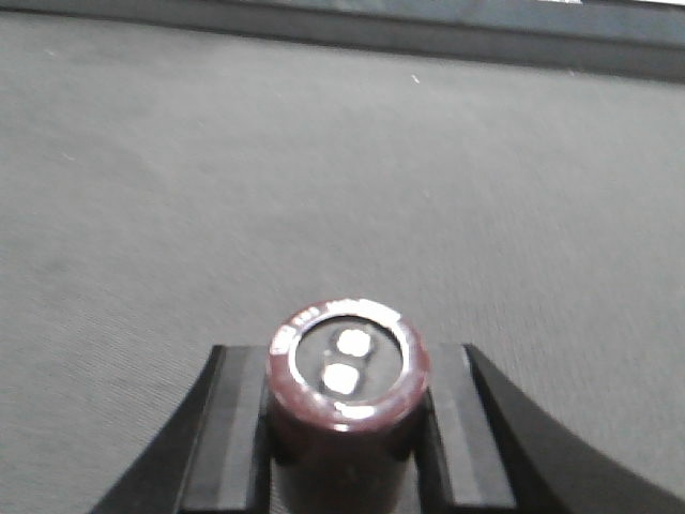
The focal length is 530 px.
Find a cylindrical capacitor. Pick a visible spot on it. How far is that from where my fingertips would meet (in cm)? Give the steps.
Where the fingertips would meet: pixel (340, 372), depth ~ 12.0 cm
Cylindrical capacitor: pixel (348, 366), depth ~ 9.9 cm
Forward = object depth - fingertip depth = 9.9 - 12.0 = -2.1 cm
Right of the fingertips ~ 0.1 cm
Down from the fingertips ~ -0.6 cm
Distance = sqrt(forward**2 + right**2 + down**2) = sqrt((-2.1)**2 + 0.1**2 + (-0.6)**2) = 2.2 cm
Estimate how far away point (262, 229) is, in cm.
32.0
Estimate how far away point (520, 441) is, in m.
0.08
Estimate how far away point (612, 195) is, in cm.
40.7
